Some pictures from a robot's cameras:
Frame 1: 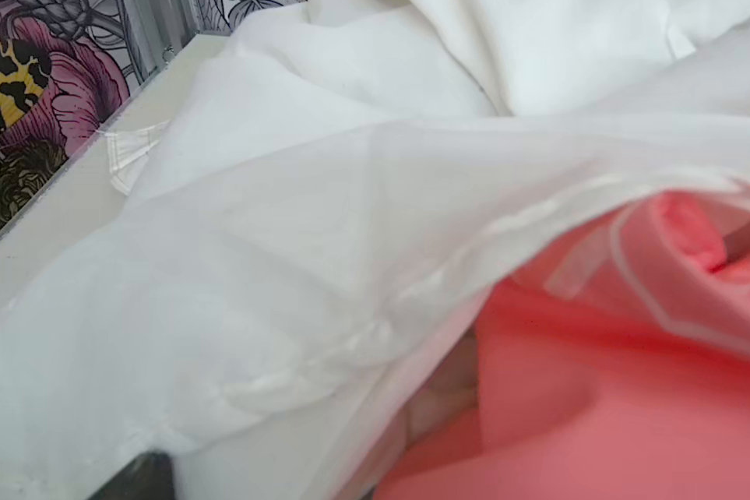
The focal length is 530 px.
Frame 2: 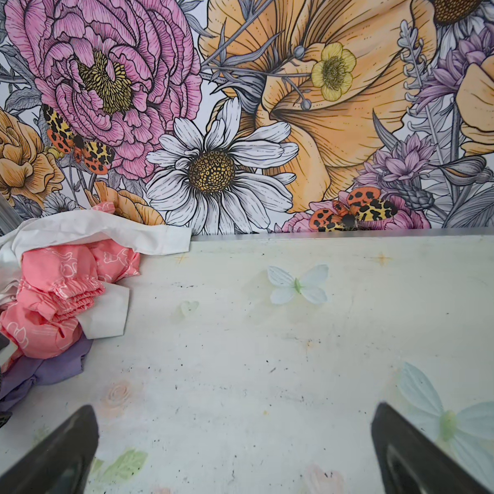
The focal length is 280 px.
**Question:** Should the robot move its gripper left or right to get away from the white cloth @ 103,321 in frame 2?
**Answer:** right

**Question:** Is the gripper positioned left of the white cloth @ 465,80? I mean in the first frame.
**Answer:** yes

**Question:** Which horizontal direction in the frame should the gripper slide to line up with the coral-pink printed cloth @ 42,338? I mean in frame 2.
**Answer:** left

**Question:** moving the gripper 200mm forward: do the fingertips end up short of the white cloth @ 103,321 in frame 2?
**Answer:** yes

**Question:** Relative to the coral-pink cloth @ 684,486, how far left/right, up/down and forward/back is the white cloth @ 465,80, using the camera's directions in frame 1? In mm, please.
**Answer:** left: 27, up: 68 and forward: 72

